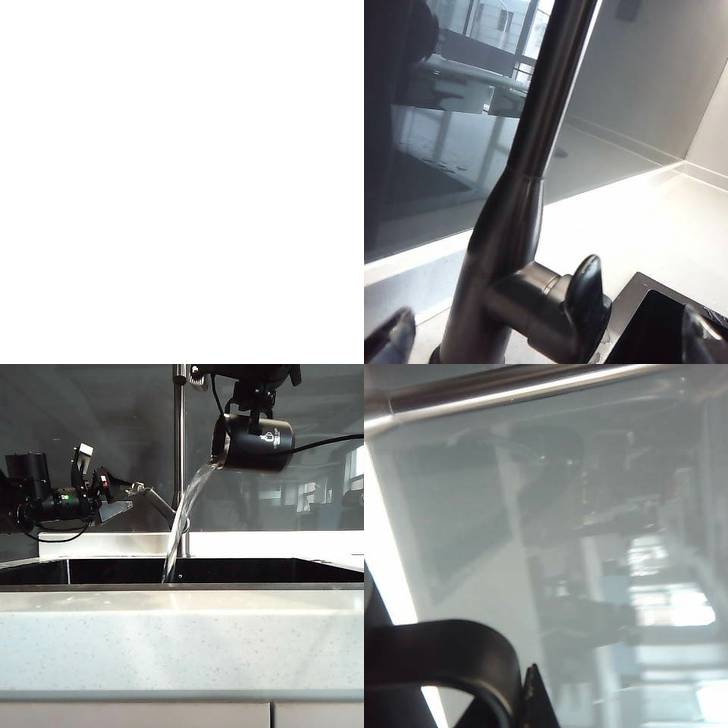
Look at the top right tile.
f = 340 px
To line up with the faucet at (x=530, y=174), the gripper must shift left.
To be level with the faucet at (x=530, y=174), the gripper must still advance 107 mm.
